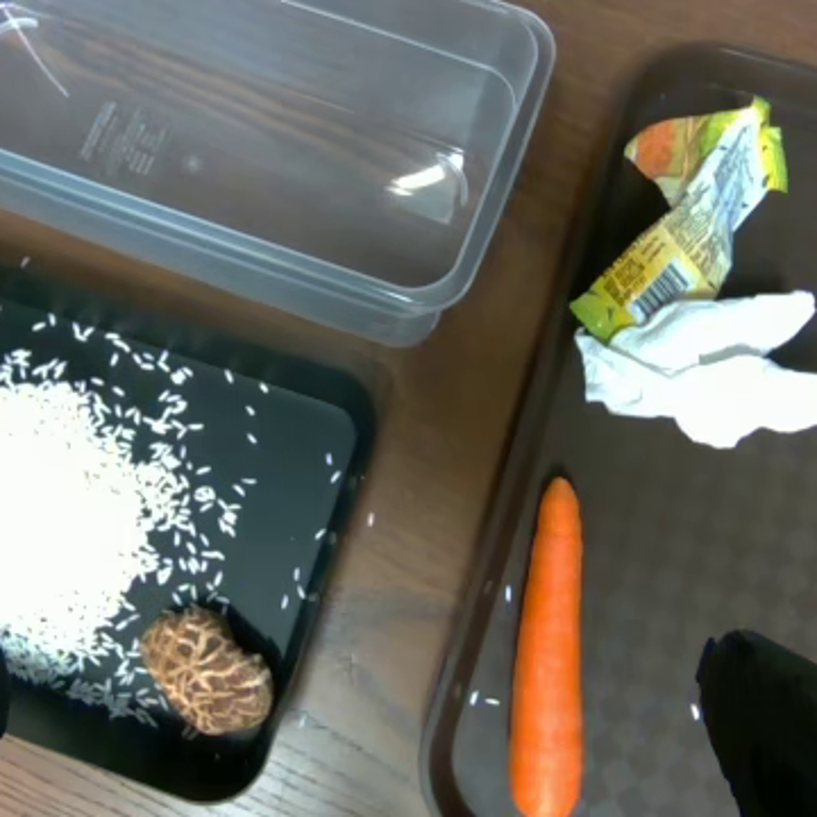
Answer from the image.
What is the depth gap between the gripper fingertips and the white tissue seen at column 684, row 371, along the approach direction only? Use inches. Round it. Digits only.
9
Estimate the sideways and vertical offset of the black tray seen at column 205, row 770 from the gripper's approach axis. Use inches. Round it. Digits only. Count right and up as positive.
[-3, -8]
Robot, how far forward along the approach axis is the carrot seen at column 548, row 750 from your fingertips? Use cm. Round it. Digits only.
14
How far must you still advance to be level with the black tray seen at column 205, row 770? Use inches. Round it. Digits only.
6
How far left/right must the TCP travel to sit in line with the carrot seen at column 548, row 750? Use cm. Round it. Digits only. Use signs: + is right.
8
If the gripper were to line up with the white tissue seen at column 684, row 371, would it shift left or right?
right
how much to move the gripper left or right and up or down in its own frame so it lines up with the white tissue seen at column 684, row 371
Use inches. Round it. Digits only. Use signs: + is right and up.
[6, -2]
